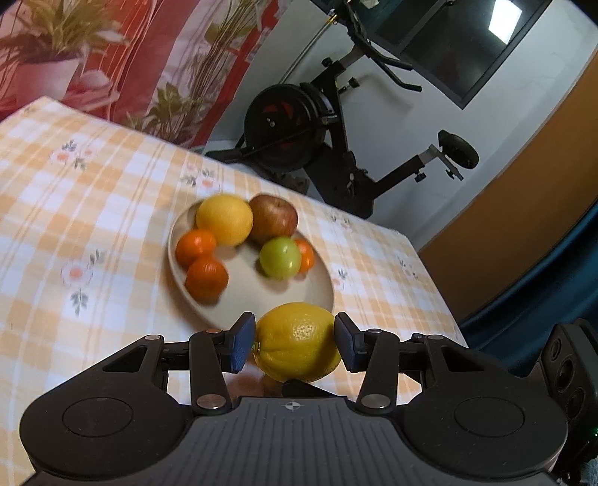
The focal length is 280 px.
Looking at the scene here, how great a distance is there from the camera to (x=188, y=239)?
24.9 cm

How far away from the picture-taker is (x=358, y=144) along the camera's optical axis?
143.9 cm

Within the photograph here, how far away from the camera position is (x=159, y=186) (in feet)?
1.055

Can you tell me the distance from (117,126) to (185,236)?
0.911 feet

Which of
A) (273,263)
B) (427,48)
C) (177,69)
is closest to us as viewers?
(273,263)

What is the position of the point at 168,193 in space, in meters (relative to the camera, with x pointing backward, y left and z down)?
(-0.322, 0.156, -0.075)

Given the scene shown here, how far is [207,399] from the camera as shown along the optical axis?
2.42 inches

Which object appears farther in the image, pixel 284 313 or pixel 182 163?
pixel 182 163

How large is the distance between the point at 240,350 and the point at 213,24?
0.793 meters

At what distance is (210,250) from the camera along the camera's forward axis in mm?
256

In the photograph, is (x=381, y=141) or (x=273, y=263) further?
(x=381, y=141)

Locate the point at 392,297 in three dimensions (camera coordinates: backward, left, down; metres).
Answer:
(-0.455, -0.171, 0.076)

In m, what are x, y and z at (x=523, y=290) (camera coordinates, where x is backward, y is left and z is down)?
(-0.712, -0.792, 0.128)

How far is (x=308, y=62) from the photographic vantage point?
138.7 cm

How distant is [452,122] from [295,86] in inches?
32.47

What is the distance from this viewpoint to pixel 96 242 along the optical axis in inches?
8.73

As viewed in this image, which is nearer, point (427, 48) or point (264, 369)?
point (264, 369)

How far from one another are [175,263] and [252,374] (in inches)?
4.76

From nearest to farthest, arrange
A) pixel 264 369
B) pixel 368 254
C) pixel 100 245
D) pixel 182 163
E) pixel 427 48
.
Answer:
pixel 264 369 → pixel 100 245 → pixel 182 163 → pixel 368 254 → pixel 427 48

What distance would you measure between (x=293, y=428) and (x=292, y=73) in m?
1.790

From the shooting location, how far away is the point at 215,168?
0.422 meters

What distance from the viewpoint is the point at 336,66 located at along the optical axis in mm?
1089

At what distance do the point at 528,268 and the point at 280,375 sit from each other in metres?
0.974
